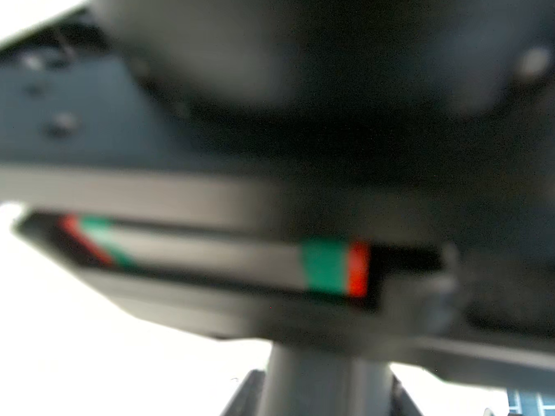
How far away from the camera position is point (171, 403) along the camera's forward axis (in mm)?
226

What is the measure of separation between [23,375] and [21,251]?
7.8 cm

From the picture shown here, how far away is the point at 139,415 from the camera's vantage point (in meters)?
0.21

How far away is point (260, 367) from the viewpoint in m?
0.27

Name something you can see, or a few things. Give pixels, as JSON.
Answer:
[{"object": "wireless mouse receiver", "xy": [324, 400]}]

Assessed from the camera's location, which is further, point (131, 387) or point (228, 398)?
point (228, 398)

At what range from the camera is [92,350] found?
217 mm

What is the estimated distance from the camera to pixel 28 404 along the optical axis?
0.19 m

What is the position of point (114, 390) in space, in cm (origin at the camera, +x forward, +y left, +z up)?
(21.3, 11.6, -12.4)

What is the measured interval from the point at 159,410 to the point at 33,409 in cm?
7.4

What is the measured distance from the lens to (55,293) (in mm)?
222

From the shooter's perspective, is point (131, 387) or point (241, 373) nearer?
point (131, 387)

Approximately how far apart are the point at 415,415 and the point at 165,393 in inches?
8.79

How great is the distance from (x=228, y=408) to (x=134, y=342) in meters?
0.19

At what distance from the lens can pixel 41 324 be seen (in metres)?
0.21

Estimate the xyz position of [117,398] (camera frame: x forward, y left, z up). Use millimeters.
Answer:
(212, 114, -129)

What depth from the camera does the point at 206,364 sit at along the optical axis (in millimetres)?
248
